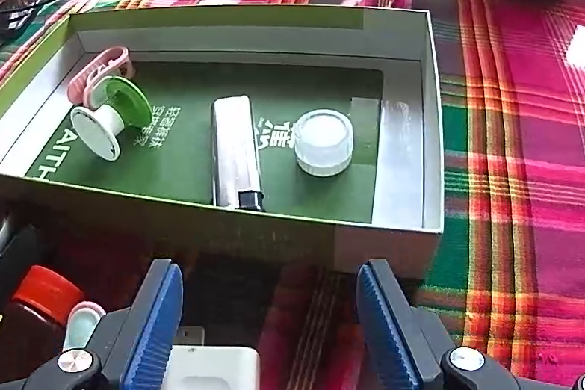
[request] I'm curious how wide the white round cap located at (324,138) is. (Unit: cm) Return JSON.
[reply] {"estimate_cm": 2.7}
[request] I need the actual distance from the red-capped jar located at (29,334) to the white round cap located at (324,138), not the on-screen one. (Unit: cm) Return JSON.
[reply] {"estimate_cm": 14.9}
